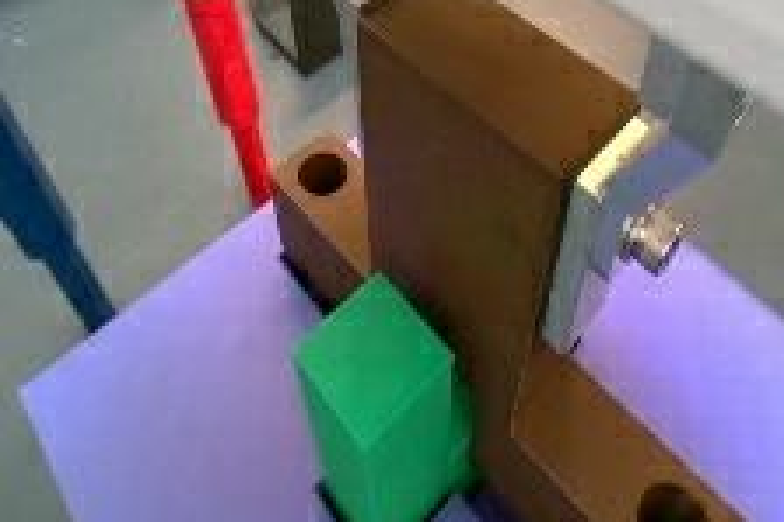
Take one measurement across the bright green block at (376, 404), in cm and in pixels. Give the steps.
Actual span ≈ 6.6 cm
Endpoints: (324, 319), (440, 507)
Apparent span = √((440 − 324)² + (507 − 319)²) = 221 px
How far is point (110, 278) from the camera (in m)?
0.295
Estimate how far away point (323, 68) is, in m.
0.378
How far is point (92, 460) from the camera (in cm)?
18.7
